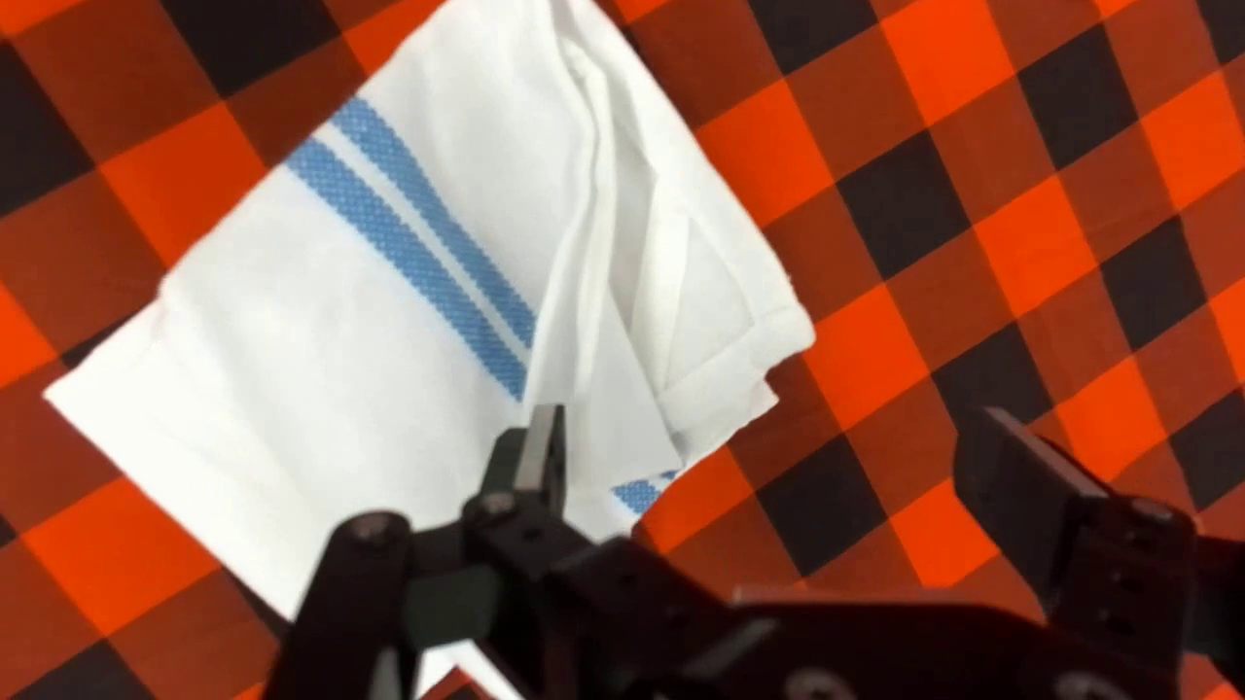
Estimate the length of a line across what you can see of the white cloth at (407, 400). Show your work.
True size ≈ 17.9 cm
Opposite edges: (233, 570), (686, 128)
Size in pixels = √((686 − 233)² + (570 − 128)²) = 633 px
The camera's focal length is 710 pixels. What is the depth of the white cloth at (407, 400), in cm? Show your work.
Depth = focal length × true size ÷ size in pixels = 710 × 17.9 ÷ 633 = 20.1 cm
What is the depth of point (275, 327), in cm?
18.2
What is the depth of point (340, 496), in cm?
19.6
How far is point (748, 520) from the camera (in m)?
0.26
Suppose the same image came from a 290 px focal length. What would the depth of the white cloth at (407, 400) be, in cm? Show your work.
Depth = focal length × true size ÷ size in pixels = 290 × 17.9 ÷ 633 = 8.2 cm
